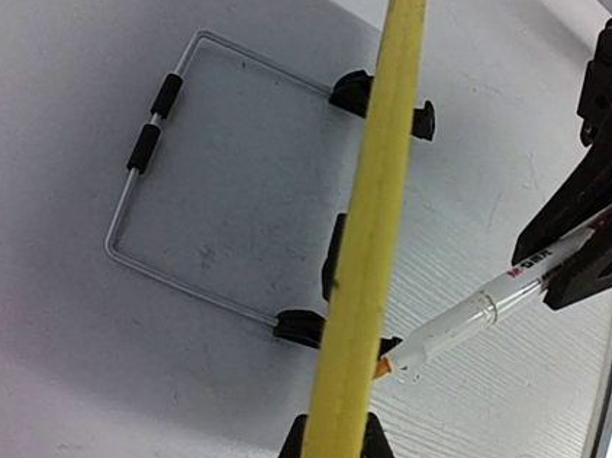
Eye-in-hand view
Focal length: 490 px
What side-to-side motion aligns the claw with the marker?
Right by 1.7 in.
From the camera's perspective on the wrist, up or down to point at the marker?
Up.
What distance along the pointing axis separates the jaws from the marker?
Roughly 1.3 in.
